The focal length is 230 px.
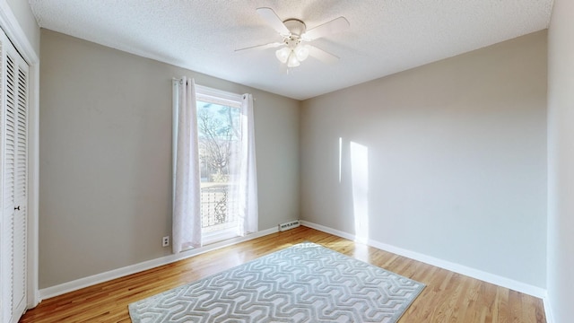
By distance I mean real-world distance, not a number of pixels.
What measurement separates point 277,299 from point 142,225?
1.76 meters

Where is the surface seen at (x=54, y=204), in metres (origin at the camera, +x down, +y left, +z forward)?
(0.40, 2.17, 2.19)

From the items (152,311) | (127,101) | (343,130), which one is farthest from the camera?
(343,130)

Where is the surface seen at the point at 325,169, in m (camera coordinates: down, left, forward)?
(0.13, -0.67, 4.14)

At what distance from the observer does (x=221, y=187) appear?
3.50 m

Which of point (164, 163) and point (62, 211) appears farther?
point (164, 163)

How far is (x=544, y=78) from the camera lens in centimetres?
213

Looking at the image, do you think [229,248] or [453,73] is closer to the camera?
[453,73]

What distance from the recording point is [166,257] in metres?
2.88

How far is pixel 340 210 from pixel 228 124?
227cm

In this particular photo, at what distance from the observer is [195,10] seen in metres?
1.87

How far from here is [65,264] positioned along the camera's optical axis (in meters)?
2.24

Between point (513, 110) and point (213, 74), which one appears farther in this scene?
point (213, 74)

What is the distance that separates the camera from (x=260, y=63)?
2.85 metres

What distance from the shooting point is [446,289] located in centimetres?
229

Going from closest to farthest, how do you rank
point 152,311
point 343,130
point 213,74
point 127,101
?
point 152,311 < point 127,101 < point 213,74 < point 343,130

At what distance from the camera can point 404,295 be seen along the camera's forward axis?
2.17 m

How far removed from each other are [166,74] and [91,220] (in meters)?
1.80

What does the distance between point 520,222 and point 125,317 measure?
11.9 ft

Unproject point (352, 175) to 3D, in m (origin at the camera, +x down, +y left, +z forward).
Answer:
(0.22, -1.04, 3.69)

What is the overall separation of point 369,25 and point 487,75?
1442mm

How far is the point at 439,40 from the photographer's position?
2.31 m

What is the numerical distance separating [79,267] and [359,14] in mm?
3482
